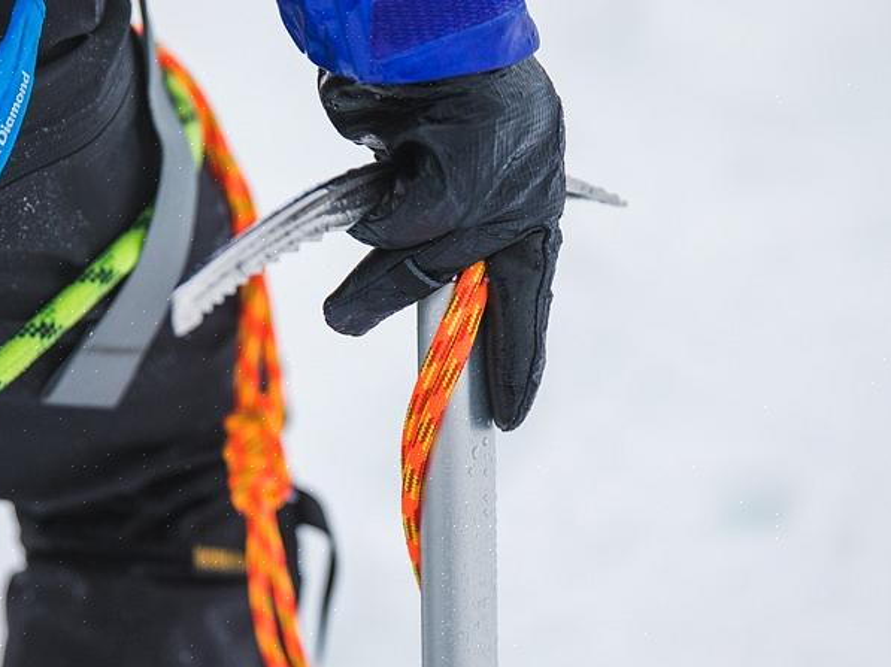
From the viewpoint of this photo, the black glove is 1.12 m away.
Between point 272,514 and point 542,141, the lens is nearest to point 542,141.
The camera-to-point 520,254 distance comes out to 1.17 m.
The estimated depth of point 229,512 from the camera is 1.51 m.
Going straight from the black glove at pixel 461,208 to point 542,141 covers 0.06 m.
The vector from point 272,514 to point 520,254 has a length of 0.40 m.
